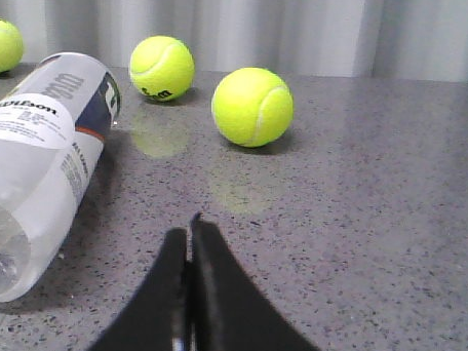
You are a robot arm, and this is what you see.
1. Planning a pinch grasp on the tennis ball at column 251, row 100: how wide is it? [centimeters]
6 cm.
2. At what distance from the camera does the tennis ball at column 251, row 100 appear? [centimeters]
40 cm.
